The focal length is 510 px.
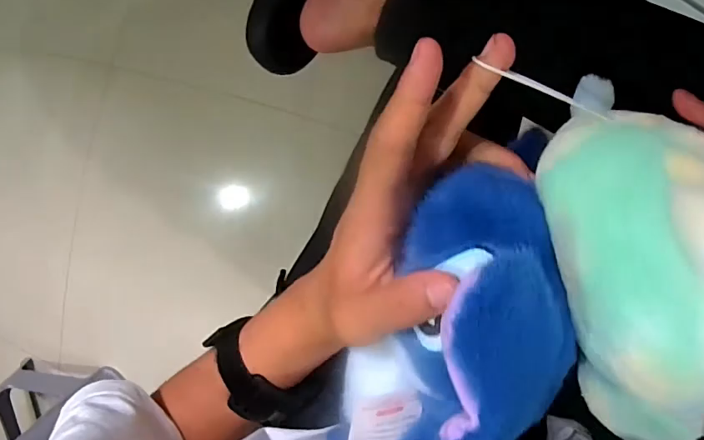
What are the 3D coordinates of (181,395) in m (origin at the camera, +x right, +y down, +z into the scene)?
(-0.120, 0.118, 0.327)

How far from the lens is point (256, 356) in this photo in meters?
0.294

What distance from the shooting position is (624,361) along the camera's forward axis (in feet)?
0.576

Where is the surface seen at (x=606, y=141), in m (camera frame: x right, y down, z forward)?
(0.102, -0.035, 0.188)

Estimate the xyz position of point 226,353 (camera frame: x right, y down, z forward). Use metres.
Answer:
(-0.078, 0.081, 0.302)

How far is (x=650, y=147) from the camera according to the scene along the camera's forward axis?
6.95 inches

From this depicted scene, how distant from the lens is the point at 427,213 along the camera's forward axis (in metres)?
0.222

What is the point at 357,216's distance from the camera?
0.227m

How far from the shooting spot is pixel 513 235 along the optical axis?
201 mm

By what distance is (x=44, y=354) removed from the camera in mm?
1150

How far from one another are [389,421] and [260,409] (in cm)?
10.2

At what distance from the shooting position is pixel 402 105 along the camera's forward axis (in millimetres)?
193

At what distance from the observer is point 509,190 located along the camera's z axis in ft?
0.697
